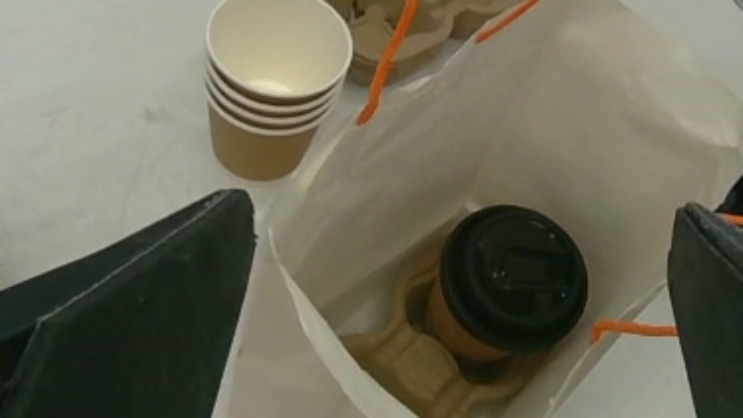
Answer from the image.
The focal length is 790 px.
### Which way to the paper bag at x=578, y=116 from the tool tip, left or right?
Right

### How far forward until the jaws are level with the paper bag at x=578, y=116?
19.6 centimeters

